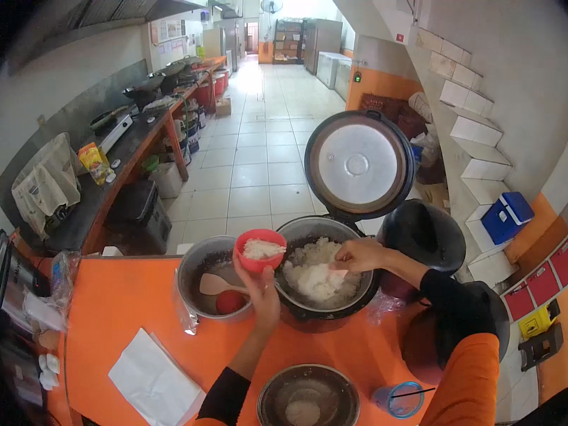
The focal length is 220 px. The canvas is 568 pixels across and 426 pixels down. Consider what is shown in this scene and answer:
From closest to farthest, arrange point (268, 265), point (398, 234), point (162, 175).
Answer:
1. point (268, 265)
2. point (398, 234)
3. point (162, 175)

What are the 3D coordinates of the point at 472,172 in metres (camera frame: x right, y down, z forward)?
(1.586, -0.355, 1.307)

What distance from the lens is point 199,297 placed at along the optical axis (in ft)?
1.88

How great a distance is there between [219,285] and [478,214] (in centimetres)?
205.2

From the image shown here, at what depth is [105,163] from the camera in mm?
989

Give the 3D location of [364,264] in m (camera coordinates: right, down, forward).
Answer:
(0.152, 0.099, 0.385)

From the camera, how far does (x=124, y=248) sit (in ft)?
4.95

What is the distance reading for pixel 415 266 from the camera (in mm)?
329

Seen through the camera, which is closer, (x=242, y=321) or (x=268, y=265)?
(x=268, y=265)

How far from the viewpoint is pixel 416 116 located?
2592mm

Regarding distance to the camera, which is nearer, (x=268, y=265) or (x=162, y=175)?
(x=268, y=265)

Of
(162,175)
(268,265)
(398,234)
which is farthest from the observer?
(162,175)

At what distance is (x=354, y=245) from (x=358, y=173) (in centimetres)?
18.9

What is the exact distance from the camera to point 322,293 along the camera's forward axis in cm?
40.4

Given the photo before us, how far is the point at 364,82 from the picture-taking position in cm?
290.6

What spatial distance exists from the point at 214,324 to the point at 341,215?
450mm

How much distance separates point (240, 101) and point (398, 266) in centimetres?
450.1

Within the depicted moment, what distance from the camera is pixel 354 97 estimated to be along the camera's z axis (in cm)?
325.1

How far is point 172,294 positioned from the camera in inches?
21.48

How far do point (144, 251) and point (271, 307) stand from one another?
65.92 inches

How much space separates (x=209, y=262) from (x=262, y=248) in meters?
0.37

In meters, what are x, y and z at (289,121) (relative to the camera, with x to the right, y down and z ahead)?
(0.076, -1.480, 3.326)
